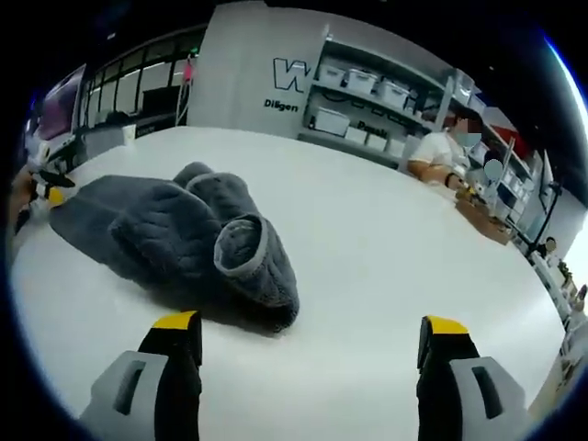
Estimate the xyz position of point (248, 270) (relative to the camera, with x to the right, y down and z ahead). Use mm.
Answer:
(-36, 27, 121)

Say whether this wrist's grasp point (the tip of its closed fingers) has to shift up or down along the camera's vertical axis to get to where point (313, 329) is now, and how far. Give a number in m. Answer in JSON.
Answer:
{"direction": "down", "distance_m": 0.041}

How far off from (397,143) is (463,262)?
2.149 m

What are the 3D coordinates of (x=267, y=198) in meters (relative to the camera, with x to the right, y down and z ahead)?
(-0.067, -0.056, 0.353)

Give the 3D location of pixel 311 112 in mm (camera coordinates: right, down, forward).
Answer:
(99, -1503, 2186)

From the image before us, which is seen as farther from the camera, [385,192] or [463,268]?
[385,192]

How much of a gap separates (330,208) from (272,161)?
27.1 cm

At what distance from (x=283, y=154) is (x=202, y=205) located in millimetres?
514

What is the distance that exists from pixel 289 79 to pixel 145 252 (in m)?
2.681

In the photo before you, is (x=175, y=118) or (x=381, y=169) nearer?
(x=381, y=169)

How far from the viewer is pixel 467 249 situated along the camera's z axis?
0.407 m

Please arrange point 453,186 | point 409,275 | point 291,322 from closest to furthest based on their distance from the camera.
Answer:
point 291,322, point 409,275, point 453,186

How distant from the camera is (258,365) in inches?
5.08

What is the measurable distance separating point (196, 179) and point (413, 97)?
292.4cm

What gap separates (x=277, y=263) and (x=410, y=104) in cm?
291.0

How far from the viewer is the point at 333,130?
201.9 centimetres

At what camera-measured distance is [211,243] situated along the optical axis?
0.160 metres

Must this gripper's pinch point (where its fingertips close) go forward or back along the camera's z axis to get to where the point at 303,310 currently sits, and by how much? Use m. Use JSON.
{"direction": "forward", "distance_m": 0.059}

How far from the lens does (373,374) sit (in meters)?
0.137

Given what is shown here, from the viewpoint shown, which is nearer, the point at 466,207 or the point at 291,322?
the point at 291,322

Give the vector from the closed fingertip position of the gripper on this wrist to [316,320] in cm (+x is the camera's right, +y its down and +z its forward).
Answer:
(0.1, 3.6, 5.1)

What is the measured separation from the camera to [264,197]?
0.352 metres

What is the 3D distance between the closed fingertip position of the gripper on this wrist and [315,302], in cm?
7.3

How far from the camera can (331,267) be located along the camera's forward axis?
24.6 cm

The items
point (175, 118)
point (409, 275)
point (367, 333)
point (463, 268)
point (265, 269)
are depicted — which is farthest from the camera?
point (175, 118)

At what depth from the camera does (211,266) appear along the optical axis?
0.152 metres

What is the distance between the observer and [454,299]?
239mm
